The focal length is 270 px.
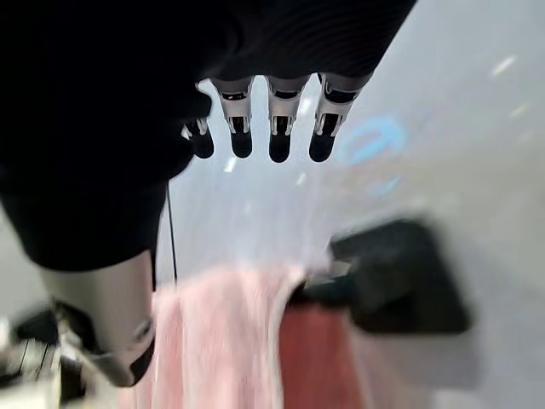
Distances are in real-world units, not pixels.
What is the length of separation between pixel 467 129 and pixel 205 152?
17.8cm

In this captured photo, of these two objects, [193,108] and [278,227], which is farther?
[278,227]

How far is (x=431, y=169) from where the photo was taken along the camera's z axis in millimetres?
197

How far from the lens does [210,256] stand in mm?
432

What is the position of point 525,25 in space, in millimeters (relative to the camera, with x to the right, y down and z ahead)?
(166, -120, 162)

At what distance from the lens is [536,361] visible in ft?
0.470

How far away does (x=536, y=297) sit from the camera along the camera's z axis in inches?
5.77

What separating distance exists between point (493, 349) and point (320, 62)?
0.625 ft

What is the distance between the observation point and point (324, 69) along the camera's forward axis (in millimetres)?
87

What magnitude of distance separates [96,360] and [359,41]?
0.371 ft

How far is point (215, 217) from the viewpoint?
0.437 m

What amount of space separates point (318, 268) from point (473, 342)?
12.4cm

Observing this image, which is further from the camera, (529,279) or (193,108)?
(529,279)

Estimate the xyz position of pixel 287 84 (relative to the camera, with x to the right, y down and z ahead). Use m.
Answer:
(0.013, -0.062, 0.126)

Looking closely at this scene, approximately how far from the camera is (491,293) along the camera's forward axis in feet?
0.532

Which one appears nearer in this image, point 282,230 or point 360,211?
point 360,211

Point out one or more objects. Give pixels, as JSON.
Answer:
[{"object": "towel", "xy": [238, 341]}]

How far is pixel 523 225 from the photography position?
6.09 inches
